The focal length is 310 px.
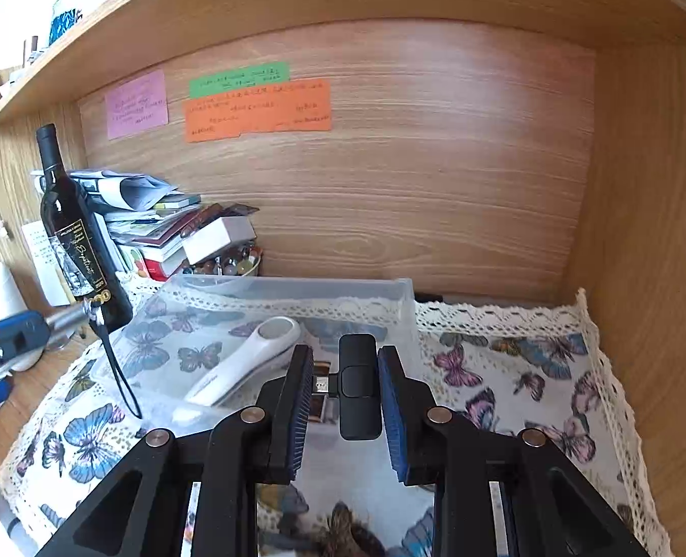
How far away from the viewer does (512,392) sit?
24.4 cm

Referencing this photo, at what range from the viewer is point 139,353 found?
29.7cm

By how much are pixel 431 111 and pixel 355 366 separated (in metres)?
0.293

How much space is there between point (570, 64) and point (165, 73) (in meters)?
0.507

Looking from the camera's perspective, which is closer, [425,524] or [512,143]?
[425,524]

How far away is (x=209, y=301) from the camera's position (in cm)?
35.1

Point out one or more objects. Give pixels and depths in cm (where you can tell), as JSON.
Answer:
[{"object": "black dongle", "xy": [359, 386], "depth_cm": 11.1}, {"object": "clear bin", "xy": [404, 300]}, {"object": "white magnifier", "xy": [249, 360], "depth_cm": 26.4}]

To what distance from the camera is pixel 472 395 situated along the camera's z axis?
0.824 ft

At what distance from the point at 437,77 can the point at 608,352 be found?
330 millimetres

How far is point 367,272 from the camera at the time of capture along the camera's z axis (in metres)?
0.418

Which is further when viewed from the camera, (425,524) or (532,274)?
(532,274)

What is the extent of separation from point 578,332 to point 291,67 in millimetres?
439

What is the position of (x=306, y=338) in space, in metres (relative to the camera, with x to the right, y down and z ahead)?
(-0.039, 0.063, 0.328)

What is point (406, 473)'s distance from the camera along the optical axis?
0.063m

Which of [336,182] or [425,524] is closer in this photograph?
[425,524]

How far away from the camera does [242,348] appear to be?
27.3cm

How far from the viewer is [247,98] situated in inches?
12.74

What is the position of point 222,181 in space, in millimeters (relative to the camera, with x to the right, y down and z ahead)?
(-165, -133, 393)
